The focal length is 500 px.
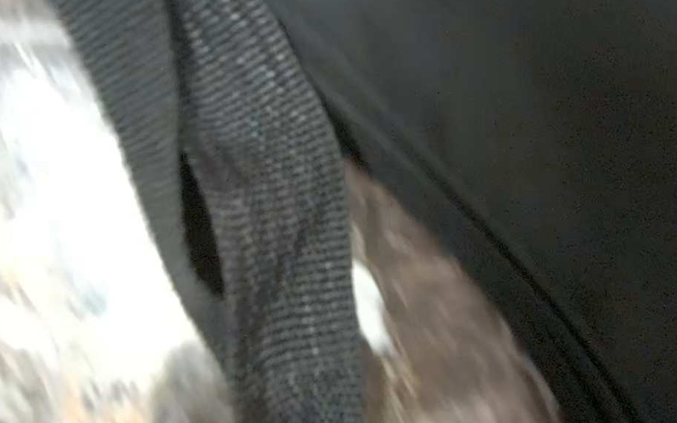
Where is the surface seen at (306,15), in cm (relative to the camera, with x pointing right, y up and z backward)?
(-0.6, 3.3, -8.6)

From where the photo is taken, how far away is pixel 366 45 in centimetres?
8.9

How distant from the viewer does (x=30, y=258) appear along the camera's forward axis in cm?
9.6

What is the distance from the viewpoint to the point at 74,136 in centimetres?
9.5

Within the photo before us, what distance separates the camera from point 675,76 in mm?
94

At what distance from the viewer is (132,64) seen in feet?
0.274

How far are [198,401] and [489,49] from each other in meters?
0.085

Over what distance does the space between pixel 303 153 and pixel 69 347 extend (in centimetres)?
5.9

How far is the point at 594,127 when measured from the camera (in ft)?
0.313

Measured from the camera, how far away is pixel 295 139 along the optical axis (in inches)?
3.43

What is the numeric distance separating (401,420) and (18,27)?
105mm

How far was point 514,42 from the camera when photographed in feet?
0.302

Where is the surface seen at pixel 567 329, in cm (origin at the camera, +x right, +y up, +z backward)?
(4.3, -2.0, -10.0)

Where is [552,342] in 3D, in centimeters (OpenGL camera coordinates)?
(4.1, -2.3, -10.0)

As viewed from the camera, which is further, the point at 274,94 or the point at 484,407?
the point at 484,407

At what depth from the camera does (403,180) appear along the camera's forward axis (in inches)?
3.68

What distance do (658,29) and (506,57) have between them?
28 mm

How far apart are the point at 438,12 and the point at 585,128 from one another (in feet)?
0.114
